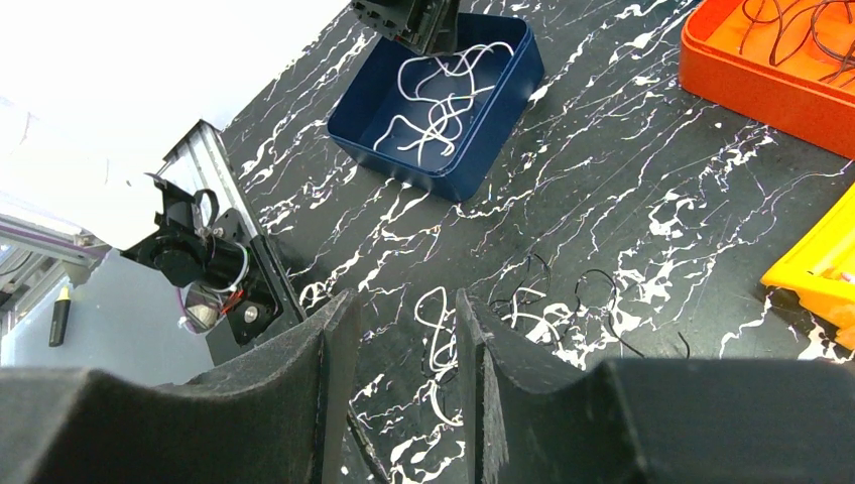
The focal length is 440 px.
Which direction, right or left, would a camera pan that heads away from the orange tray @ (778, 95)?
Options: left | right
left
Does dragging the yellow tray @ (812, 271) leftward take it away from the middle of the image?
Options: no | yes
no
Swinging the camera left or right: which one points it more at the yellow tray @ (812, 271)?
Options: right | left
right
